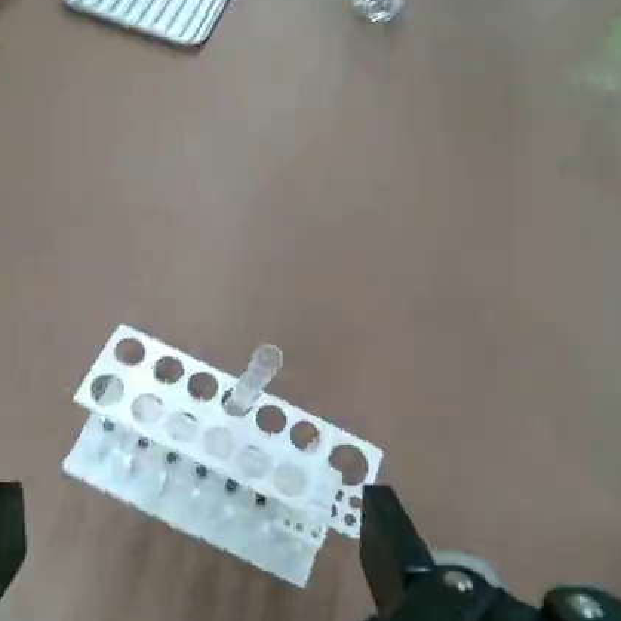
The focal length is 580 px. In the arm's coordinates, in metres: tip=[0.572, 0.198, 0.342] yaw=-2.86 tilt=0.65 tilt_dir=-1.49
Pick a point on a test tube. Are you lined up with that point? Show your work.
Test tube: at (269, 357)
Spot straight below the gripper: (156, 576)
Error right in the image ≈ 0.056 m
Error up in the image ≈ 0.115 m
Image right, in the arm's axes = (cos(yaw), sin(yaw)) = (cos(-2.86), sin(-2.86)) = (-0.961, -0.278)
Image up, in the arm's axes = (-sin(yaw), cos(yaw)) = (0.278, -0.961)
Move = error right × image right + error up × image up = 0.056 × (-0.961, -0.278) + 0.115 × (0.278, -0.961) = (-0.022, -0.126) m
Target = tip + move = (0.572, 0.198) + (-0.022, -0.126) = (0.550, 0.072) m
Length of the move = √((-0.022)² + (-0.126)²) = 0.128 m
Lined up (within 0.02 m)? 0.128 ≥ 0.02, so no
